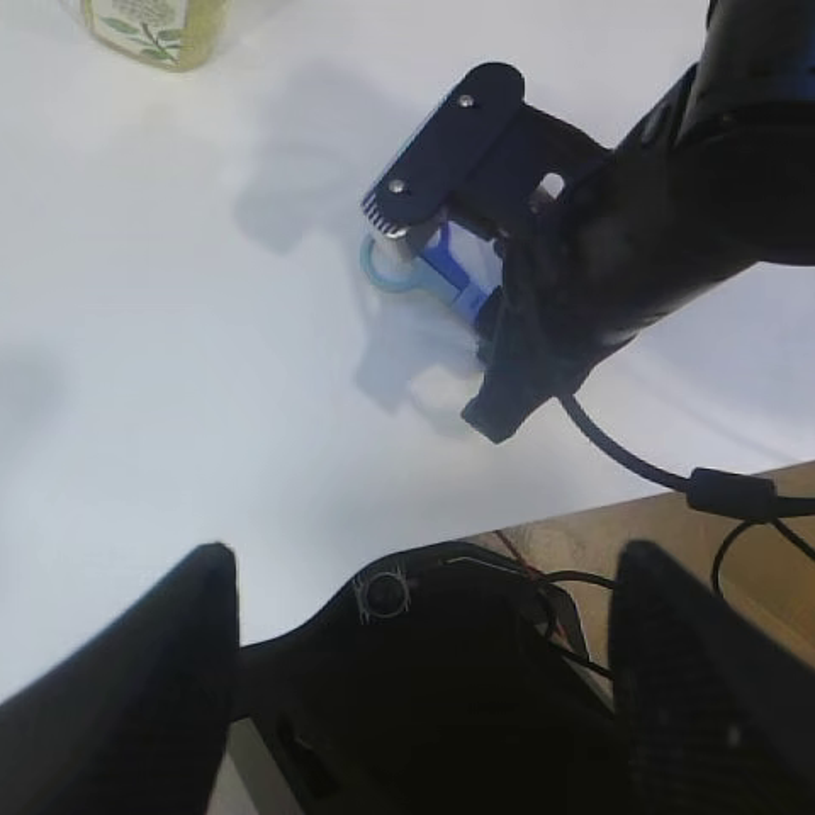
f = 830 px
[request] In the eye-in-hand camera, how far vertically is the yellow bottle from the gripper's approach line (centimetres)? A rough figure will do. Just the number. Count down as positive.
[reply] -8
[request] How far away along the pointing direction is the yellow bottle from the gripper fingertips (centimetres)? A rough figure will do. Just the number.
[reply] 29
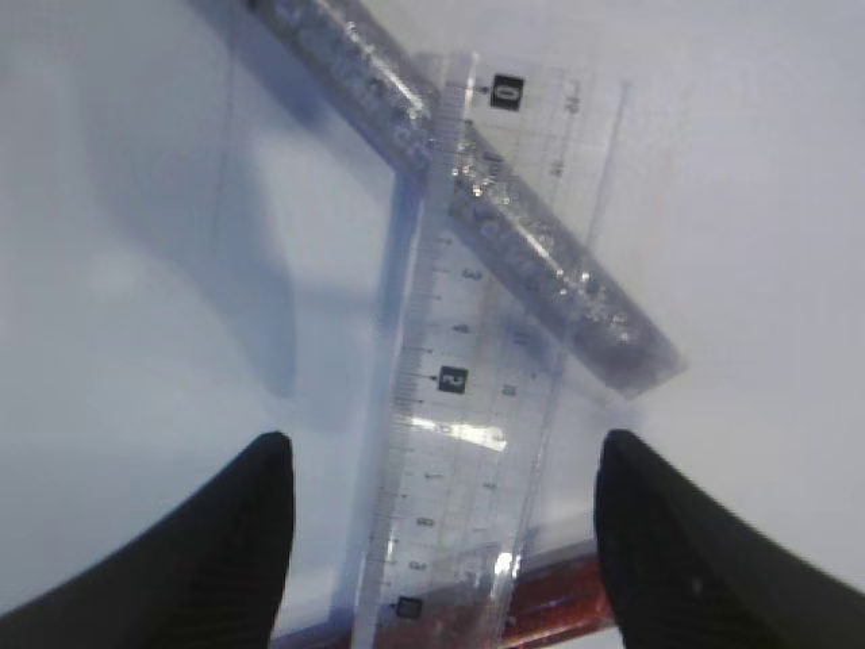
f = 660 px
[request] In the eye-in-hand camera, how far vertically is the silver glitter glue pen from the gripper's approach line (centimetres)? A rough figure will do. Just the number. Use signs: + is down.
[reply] -6
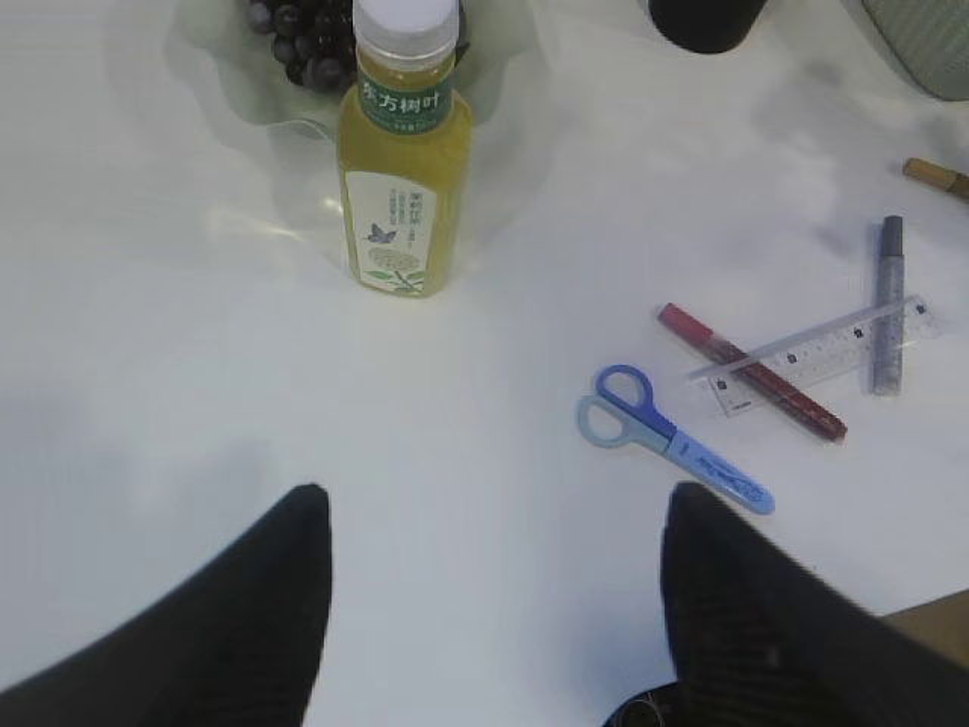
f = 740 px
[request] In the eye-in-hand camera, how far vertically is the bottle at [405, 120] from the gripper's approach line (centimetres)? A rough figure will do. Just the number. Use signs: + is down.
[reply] -5
